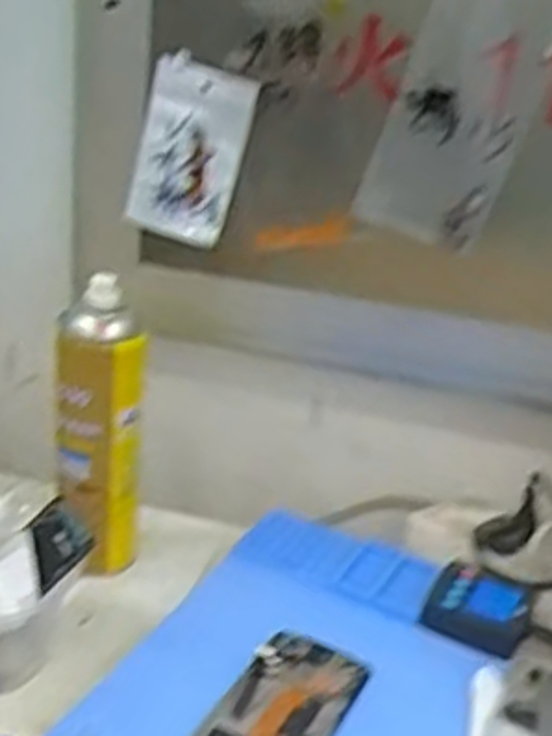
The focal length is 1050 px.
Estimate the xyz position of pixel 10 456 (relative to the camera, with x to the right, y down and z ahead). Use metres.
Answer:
(-0.273, 0.091, 1.060)

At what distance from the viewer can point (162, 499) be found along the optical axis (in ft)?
3.228

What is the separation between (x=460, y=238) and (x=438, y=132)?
75mm

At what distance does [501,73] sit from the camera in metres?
0.743

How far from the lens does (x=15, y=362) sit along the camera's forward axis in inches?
41.02

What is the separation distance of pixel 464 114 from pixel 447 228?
0.078m

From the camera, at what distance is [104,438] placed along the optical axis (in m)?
0.749

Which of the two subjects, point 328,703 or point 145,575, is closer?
point 328,703

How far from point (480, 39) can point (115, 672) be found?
479mm

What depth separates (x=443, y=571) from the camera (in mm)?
782

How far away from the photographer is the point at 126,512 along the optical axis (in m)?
0.807

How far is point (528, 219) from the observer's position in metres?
0.772

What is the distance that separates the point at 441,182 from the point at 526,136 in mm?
62

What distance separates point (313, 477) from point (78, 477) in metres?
0.279

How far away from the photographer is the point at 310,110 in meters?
0.774

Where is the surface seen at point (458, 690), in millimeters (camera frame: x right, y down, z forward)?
(121, 214, 686)

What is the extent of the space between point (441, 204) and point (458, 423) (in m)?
0.221

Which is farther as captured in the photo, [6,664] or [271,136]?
[271,136]

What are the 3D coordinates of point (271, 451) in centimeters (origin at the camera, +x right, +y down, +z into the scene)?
(-0.5, 7.8, 97.1)

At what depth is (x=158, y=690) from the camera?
647 millimetres

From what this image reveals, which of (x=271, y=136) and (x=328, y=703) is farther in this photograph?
(x=271, y=136)
